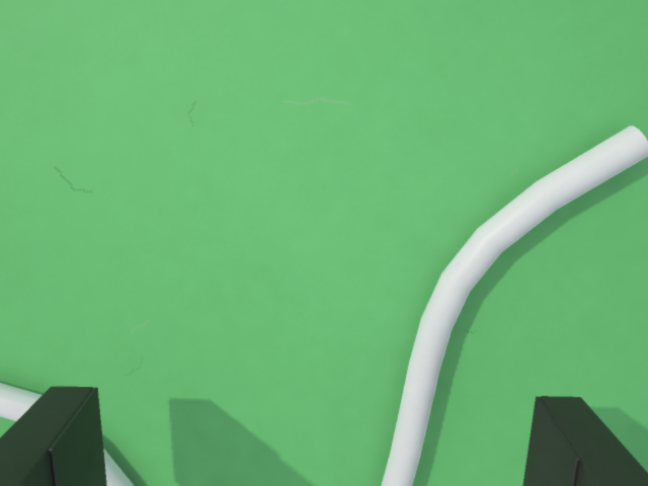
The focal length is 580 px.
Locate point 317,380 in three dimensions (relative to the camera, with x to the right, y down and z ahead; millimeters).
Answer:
(-1, 29, 125)

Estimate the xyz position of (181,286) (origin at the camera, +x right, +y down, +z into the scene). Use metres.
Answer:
(-0.029, 0.009, 0.119)

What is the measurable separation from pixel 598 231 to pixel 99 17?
0.336 feet

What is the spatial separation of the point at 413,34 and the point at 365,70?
0.42 inches

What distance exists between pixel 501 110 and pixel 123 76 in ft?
0.230

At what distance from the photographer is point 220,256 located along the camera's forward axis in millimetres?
117

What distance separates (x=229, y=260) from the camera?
11.7 centimetres

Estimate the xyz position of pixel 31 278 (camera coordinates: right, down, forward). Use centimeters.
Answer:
(-5.9, 0.7, 11.8)

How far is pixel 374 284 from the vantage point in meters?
0.119

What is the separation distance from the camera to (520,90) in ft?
0.352

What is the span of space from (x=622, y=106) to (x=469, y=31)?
32 millimetres

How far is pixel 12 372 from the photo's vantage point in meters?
0.125

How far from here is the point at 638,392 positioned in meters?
0.126

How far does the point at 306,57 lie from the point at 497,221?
0.154ft

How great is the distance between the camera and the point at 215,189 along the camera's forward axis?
113 mm

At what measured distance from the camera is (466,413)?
0.128 meters

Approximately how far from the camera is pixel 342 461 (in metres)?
0.131
